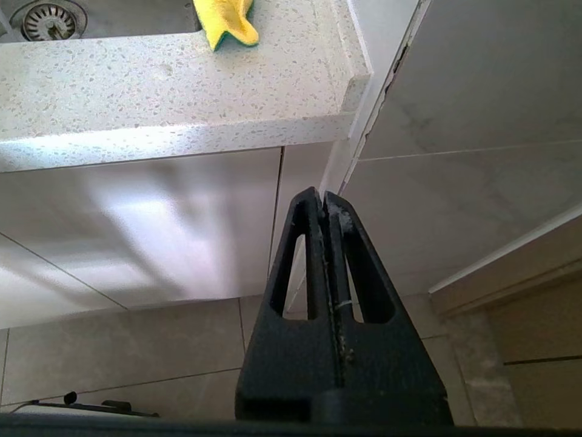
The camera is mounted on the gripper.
| the spot at pixel (102, 392) depth value | 113 cm |
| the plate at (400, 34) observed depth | not visible |
| distance camera to the spot at pixel (192, 325) | 123 cm |
| counter pixel | (107, 85) |
